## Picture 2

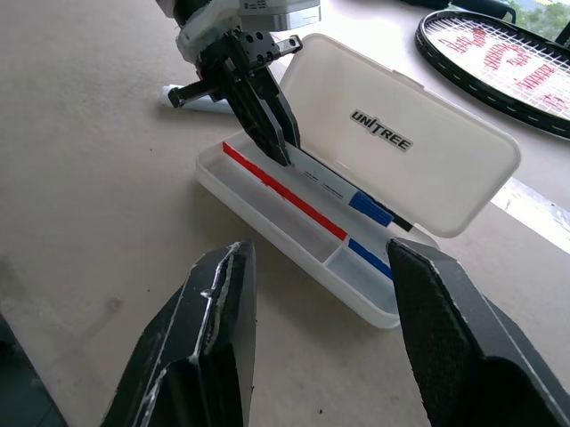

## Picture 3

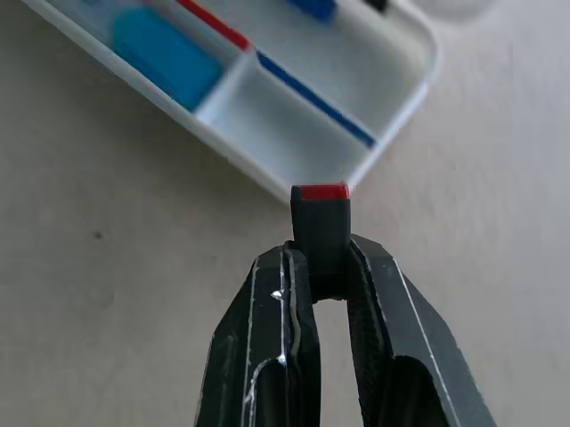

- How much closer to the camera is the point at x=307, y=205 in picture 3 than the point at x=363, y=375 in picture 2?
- 12.2 centimeters
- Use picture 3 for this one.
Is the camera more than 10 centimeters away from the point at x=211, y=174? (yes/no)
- Yes
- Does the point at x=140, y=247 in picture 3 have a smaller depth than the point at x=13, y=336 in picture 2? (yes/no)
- Yes
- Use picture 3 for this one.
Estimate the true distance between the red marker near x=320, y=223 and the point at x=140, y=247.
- About 9.0 centimeters
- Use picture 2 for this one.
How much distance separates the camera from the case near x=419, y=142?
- About 27.0 centimeters
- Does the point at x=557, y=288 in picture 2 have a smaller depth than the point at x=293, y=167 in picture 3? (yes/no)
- No
